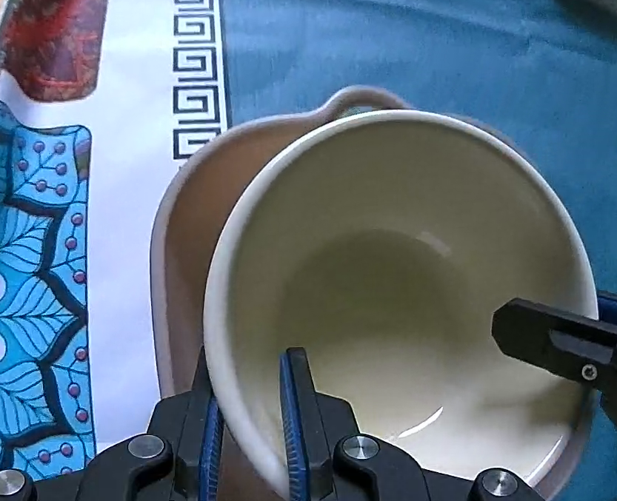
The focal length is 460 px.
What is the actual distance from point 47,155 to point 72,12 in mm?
91

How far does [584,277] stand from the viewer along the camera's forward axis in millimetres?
125

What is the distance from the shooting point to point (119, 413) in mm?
161

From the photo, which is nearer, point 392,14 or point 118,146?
point 118,146

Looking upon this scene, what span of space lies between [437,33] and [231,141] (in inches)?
7.96

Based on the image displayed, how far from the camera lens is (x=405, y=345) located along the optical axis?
0.159 meters

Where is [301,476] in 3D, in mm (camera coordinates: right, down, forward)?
(0, 40, 73)

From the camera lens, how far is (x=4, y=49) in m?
0.156

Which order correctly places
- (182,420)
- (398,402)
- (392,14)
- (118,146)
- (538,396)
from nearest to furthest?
(182,420), (538,396), (398,402), (118,146), (392,14)

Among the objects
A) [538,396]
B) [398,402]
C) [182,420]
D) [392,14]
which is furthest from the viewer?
[392,14]

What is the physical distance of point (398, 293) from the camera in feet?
0.526

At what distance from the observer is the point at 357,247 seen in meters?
0.155

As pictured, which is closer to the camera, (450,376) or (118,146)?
(450,376)

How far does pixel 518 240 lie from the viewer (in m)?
0.142

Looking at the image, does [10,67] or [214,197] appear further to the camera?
[10,67]

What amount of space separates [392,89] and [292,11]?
74mm

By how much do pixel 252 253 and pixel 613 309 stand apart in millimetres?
116

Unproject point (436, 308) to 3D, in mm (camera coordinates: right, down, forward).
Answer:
(46, 21, 159)

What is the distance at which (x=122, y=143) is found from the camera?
0.629 feet

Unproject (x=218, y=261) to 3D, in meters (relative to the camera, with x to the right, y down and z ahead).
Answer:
(-0.021, 0.003, 0.106)

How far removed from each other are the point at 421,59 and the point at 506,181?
5.89 inches

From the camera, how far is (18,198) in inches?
6.72

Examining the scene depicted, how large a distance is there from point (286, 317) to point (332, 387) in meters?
0.029
